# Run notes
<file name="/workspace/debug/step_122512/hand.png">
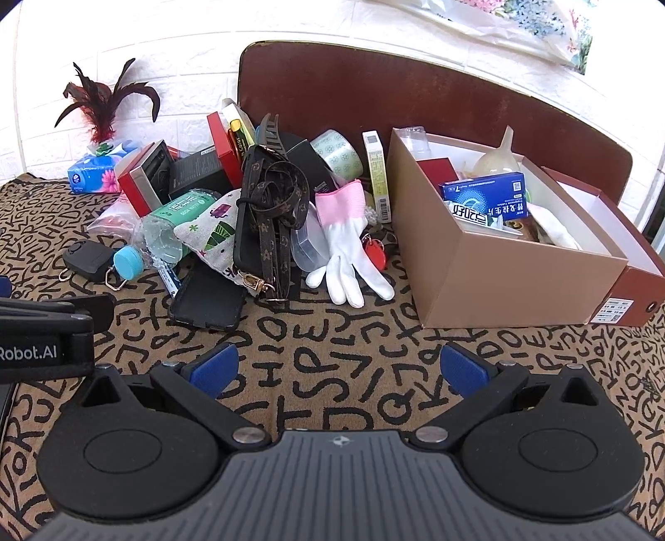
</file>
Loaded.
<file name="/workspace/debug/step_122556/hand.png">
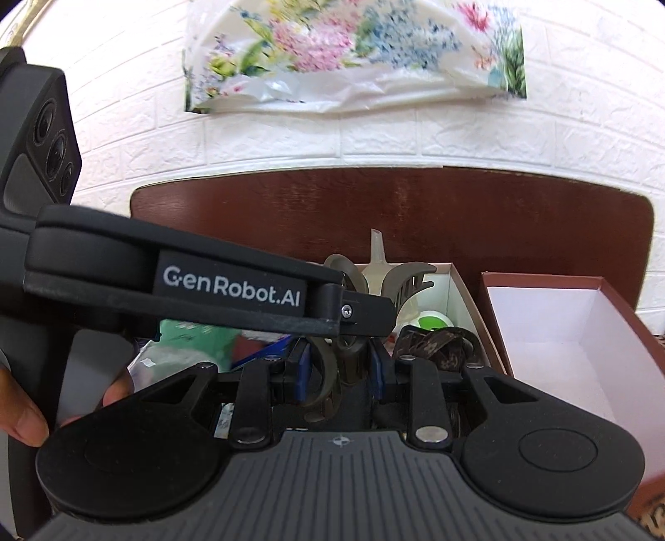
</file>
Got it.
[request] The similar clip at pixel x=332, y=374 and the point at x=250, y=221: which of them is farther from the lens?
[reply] the point at x=250, y=221
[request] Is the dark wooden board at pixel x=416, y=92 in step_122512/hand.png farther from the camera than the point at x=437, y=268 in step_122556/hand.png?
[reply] yep
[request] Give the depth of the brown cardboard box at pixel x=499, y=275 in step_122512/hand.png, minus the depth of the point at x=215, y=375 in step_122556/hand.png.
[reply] 17.8 cm
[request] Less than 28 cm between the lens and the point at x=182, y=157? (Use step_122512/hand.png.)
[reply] nope
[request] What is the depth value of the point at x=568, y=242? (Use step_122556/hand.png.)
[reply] 33.6 cm
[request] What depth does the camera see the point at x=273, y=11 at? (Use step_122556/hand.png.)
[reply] 26.9 cm
